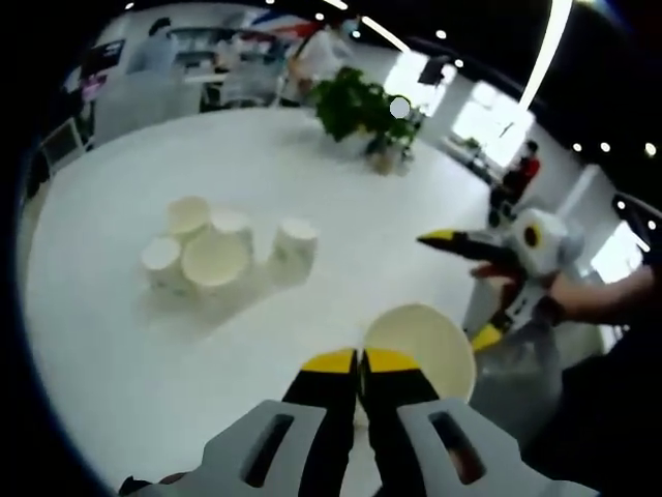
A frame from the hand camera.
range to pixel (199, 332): 206mm
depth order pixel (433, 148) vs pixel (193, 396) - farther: Pixel (433, 148)
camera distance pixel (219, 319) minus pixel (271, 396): 35mm
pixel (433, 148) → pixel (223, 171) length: 1692mm
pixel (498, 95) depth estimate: 3007mm
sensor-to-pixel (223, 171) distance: 429mm
